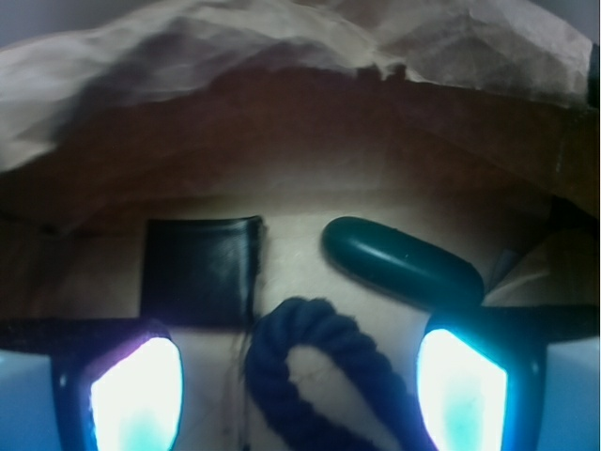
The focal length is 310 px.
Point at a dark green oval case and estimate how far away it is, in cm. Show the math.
Pixel: (401, 263)
Edge pixels: (323, 232), (482, 300)
Span in the image = sqrt((482 - 323)**2 + (300 - 232)**2) = 173 px
Real span ~ 7.2 cm
Depth = focal length * real span / span in the image = 310 * 7.2 / 173 = 12.9 cm
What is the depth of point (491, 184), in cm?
14.4
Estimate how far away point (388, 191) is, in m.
0.145
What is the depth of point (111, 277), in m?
0.135
